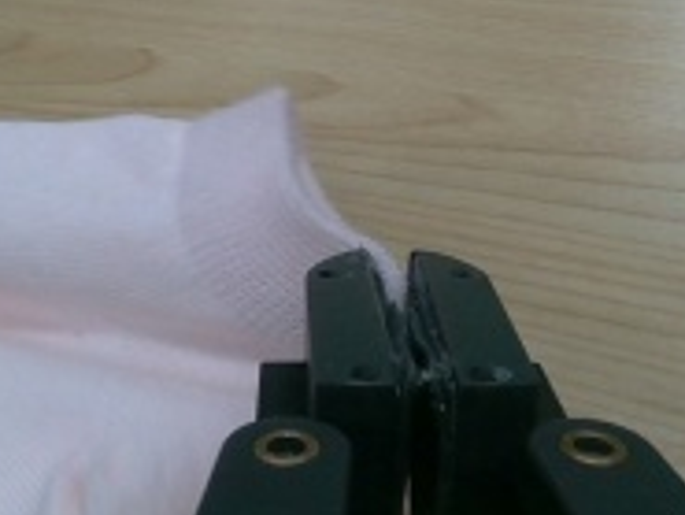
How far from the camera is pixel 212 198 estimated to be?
0.386ft

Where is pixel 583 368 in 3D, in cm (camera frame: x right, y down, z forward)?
(4.2, 1.9, 13.9)

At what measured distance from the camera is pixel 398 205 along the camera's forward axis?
0.548 ft

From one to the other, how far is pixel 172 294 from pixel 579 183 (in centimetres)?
8.8

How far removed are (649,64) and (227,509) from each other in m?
0.154

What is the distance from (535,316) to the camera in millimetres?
147

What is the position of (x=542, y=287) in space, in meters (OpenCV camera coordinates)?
(0.037, 0.006, 0.150)

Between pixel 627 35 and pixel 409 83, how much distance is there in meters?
0.051

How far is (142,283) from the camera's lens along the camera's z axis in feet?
0.396

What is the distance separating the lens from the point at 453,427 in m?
0.076

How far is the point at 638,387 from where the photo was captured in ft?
0.446

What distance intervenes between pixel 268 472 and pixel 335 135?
12.3cm

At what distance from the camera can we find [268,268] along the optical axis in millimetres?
115

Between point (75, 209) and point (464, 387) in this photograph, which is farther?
point (75, 209)

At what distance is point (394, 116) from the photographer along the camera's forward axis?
18.3cm

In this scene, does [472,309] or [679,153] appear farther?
[679,153]

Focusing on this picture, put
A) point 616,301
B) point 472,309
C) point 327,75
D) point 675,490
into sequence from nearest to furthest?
1. point 675,490
2. point 472,309
3. point 616,301
4. point 327,75

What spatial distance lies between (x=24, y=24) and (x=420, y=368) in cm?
18.8

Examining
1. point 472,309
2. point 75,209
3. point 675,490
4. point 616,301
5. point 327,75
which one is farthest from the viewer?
point 327,75

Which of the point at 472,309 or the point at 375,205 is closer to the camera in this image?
the point at 472,309

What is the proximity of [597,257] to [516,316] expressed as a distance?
0.066ft

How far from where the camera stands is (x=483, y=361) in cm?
8.0

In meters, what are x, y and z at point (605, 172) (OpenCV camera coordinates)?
(0.053, -0.017, 0.164)
